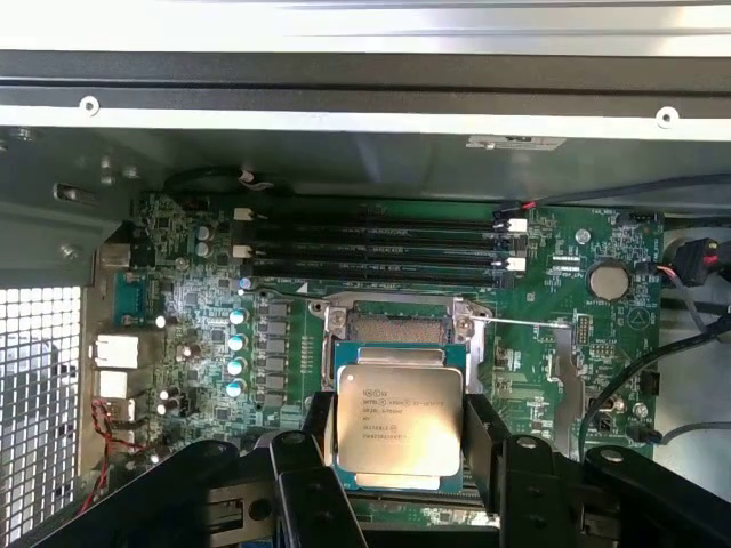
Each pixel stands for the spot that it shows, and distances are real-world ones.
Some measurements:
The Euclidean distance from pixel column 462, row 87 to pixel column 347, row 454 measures 11 cm.
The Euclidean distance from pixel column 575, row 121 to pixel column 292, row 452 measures 10 cm.
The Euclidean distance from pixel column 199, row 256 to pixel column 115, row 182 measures 7 cm.
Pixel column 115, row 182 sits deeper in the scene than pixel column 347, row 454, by 7 cm.
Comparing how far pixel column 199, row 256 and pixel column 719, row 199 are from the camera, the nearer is pixel column 719, row 199.
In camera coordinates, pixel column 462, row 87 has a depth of 10 cm.
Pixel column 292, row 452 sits 10 cm from the camera.
